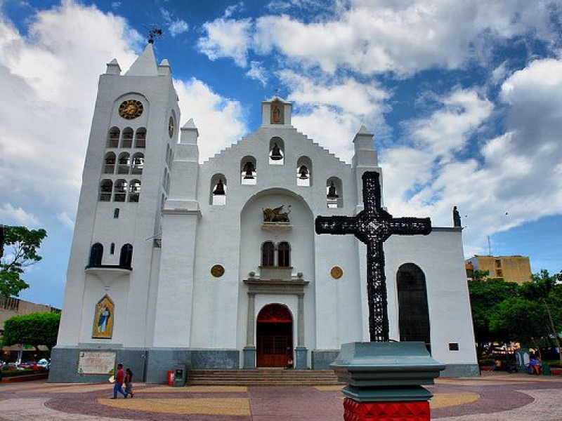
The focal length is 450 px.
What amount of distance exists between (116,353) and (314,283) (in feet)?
33.9

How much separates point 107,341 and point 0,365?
19.0ft

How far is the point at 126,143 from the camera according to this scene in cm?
2602

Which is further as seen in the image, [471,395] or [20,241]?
[20,241]

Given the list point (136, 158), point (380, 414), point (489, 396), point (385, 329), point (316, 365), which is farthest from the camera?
point (136, 158)

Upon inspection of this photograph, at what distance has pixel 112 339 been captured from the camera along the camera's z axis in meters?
22.1

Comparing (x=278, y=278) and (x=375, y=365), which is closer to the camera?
(x=375, y=365)

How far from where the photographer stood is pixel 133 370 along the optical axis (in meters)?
21.6

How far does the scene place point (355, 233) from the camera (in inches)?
259

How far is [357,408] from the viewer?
4.13m

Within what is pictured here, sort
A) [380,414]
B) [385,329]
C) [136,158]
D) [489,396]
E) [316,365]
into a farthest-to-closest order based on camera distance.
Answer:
[136,158]
[316,365]
[489,396]
[385,329]
[380,414]

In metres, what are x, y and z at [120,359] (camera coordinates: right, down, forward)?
(-7.71, 7.17, 21.70)

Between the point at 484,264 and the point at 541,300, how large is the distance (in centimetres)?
3856

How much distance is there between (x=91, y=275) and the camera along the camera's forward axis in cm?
2292

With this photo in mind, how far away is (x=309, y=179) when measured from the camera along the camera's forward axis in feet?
83.6

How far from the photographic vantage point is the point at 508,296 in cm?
3494

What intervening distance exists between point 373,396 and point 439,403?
34.8 ft

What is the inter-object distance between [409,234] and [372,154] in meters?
18.9

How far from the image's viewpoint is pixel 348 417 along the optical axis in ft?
14.5

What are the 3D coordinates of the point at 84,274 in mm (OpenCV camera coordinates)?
(-9950, 3222, 22906)

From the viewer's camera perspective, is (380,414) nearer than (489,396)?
Yes

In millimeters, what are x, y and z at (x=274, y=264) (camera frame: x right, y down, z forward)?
(-355, 2857, 24031)

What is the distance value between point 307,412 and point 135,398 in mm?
6358
